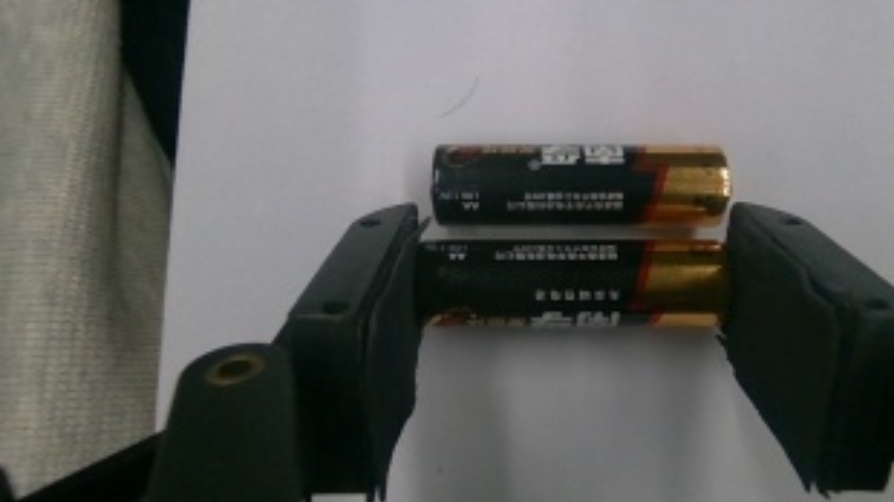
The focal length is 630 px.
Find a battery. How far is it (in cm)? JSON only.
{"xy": [500, 186], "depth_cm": 10.3}
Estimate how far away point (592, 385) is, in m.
0.110
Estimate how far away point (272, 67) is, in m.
0.122
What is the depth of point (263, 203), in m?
0.117
